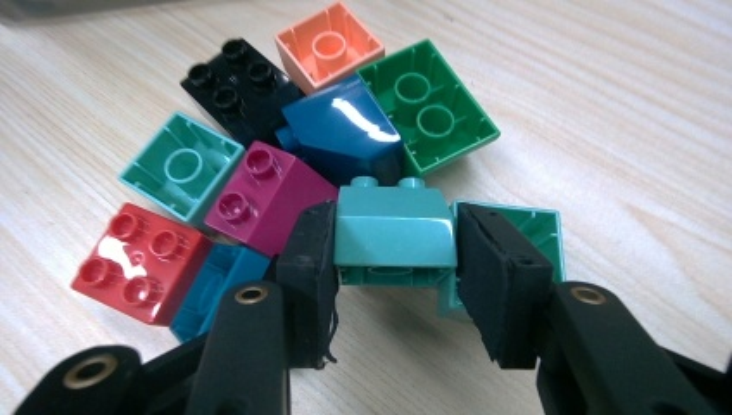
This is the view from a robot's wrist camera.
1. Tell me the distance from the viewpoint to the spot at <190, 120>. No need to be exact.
Approximately 134 millimeters.
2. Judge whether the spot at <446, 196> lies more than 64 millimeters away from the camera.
Yes.
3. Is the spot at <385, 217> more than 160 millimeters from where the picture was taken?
No.
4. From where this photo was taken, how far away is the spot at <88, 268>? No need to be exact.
Approximately 120 millimeters.
